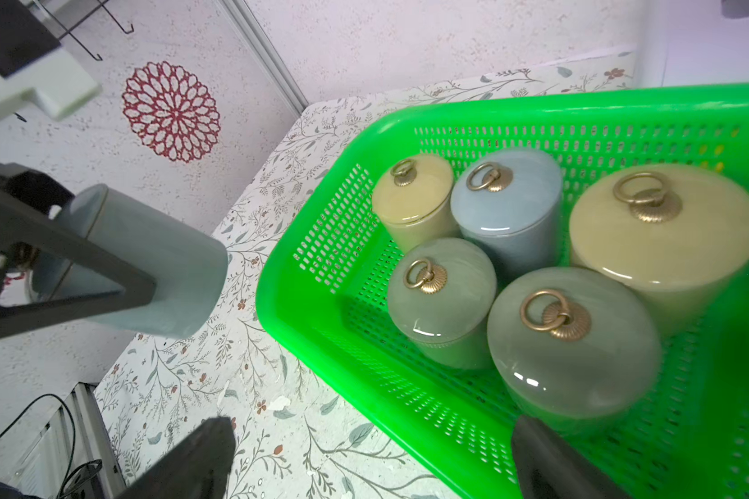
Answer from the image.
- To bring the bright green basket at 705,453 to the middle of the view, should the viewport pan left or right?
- Right
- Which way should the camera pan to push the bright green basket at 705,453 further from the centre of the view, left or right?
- Left
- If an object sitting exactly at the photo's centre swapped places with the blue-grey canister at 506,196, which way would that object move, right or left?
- Right
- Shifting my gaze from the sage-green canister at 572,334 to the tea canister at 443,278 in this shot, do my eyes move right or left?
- Left
